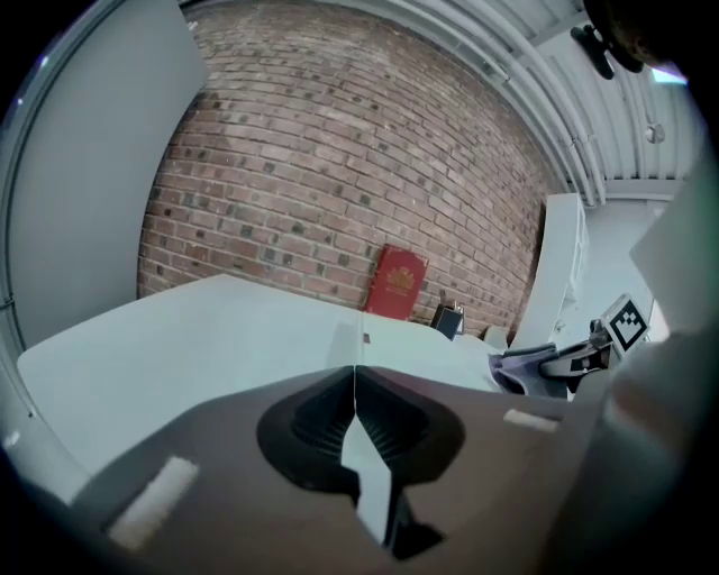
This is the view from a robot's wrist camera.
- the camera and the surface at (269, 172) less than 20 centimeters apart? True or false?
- False
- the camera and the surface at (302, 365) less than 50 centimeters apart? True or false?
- True
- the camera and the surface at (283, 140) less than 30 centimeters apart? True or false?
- False
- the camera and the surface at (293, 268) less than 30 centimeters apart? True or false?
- False
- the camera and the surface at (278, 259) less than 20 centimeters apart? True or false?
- False
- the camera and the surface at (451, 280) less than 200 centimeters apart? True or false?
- True
